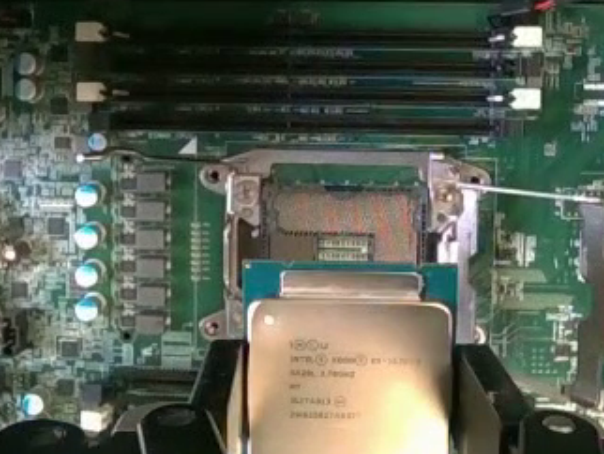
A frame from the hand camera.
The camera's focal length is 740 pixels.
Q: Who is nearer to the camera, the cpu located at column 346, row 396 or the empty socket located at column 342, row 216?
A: cpu
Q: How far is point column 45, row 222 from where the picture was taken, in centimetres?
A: 27.5
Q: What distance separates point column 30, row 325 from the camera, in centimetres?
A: 28.2
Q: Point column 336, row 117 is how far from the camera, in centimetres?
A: 26.2
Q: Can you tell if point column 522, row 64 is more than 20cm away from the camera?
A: yes
